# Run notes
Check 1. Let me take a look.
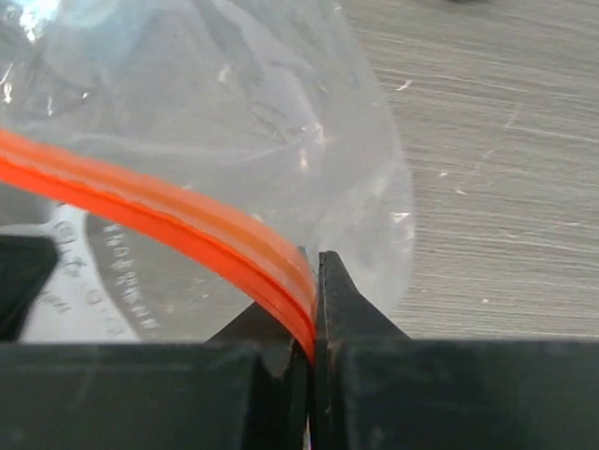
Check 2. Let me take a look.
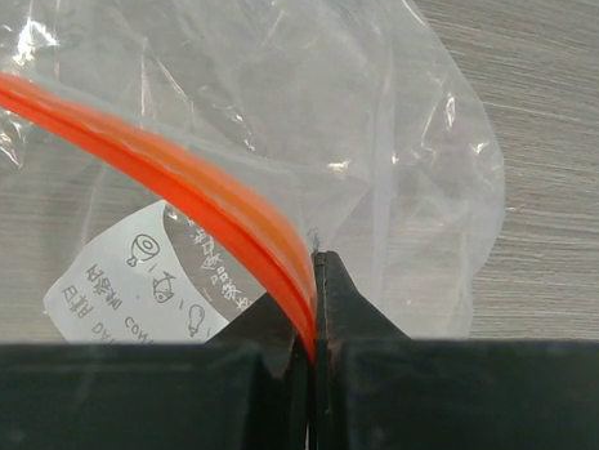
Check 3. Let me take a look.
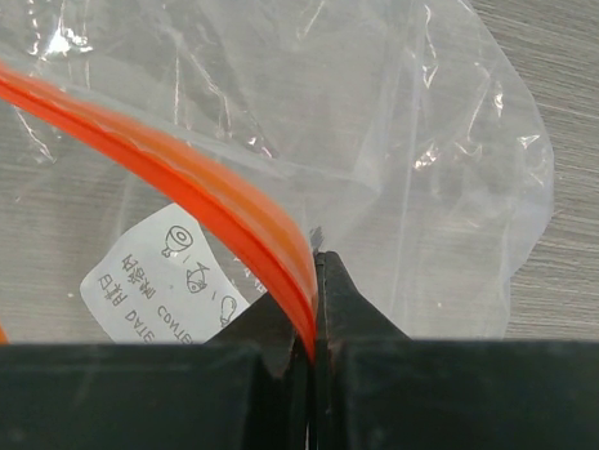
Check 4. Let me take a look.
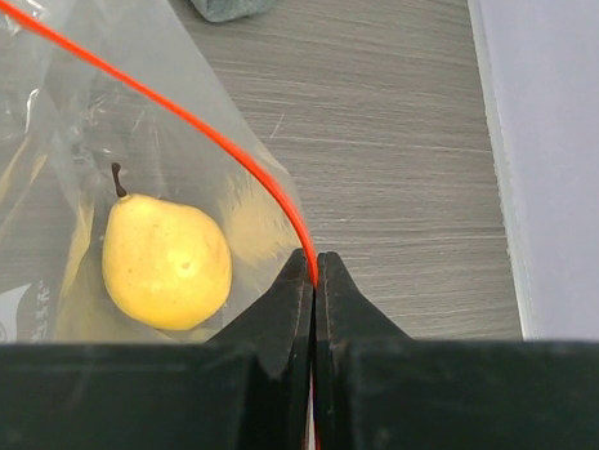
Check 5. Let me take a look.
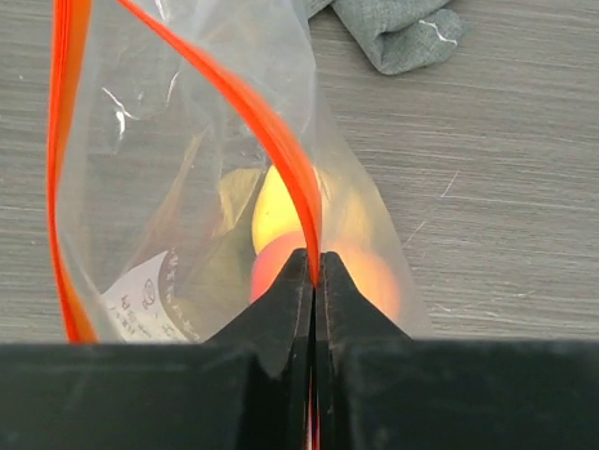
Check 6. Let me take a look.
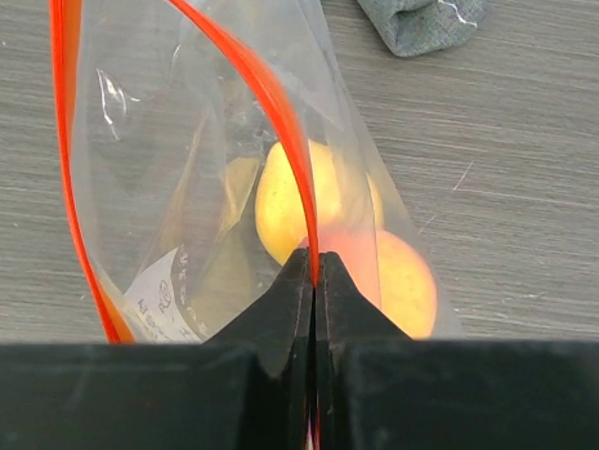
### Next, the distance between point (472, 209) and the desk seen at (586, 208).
roughly 9cm

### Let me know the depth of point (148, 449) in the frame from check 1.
roughly 3cm

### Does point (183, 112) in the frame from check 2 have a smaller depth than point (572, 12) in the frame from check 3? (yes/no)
yes

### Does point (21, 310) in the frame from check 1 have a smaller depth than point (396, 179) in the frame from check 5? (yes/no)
yes

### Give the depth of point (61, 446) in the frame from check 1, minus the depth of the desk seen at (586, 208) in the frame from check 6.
-33cm

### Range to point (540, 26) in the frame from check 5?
roughly 42cm

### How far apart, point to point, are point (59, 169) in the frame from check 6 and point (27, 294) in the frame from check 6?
roughly 8cm

